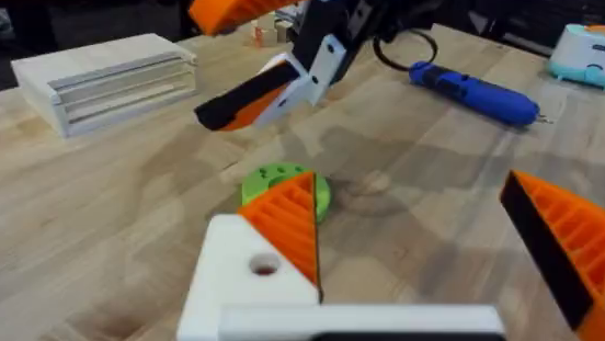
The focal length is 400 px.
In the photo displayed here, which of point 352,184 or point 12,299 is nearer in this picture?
point 12,299

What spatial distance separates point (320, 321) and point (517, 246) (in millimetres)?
369

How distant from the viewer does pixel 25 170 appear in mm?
414

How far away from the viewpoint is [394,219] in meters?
0.40

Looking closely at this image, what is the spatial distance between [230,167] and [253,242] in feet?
1.10

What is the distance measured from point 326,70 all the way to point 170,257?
0.20m

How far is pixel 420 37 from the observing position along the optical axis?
851mm

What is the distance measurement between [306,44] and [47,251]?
271 mm

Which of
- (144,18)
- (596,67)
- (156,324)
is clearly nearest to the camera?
(156,324)

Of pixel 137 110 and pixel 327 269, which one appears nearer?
pixel 327 269

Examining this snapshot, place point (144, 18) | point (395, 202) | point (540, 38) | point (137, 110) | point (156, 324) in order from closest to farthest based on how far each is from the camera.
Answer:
point (156, 324) → point (395, 202) → point (137, 110) → point (540, 38) → point (144, 18)

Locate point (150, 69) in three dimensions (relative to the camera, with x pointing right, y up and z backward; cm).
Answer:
(-19.5, 13.0, -52.1)

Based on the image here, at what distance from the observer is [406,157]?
492 millimetres

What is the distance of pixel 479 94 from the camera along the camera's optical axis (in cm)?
58.6

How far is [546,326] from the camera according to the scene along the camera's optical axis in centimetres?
32.1

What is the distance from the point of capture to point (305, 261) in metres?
0.11

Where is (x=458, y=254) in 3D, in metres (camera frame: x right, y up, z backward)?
(0.148, -0.080, -0.374)

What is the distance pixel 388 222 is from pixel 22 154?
390mm

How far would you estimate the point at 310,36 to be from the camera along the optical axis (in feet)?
0.97

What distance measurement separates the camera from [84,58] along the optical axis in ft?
1.65

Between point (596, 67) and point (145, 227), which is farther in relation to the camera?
point (596, 67)

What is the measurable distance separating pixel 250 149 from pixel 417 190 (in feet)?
0.65

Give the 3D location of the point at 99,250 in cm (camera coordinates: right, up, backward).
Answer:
(-17.1, -6.7, -34.4)
